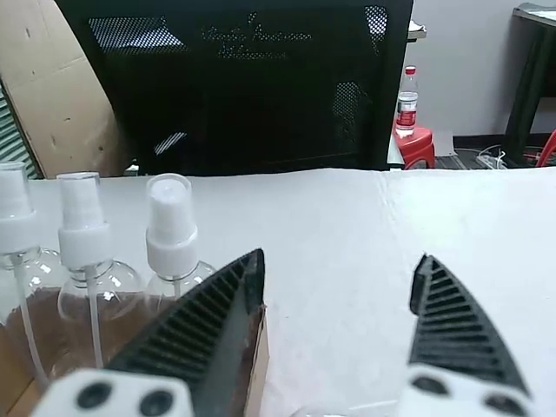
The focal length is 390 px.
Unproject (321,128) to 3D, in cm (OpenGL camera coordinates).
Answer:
(5.5, 12.2, -59.0)

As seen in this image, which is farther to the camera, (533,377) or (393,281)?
(393,281)

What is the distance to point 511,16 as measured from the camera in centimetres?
177.1

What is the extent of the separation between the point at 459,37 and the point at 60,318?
80.99 inches

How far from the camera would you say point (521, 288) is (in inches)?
12.52

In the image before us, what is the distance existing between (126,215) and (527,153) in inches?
80.37

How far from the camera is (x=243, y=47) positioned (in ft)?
1.659

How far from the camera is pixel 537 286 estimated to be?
320mm

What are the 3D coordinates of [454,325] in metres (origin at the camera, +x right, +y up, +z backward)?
(0.040, -0.028, -0.093)

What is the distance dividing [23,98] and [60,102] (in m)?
0.172

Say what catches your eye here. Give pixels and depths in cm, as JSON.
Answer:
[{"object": "black chair", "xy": [244, 78], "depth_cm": 54.0}]

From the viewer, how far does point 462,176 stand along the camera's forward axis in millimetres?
483

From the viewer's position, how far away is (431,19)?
1810 millimetres

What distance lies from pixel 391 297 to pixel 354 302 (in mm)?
31

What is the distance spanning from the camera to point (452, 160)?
1.985 meters

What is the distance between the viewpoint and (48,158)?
1.136 m

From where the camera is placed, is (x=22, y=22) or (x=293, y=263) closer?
(x=293, y=263)

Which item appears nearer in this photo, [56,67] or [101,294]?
[101,294]
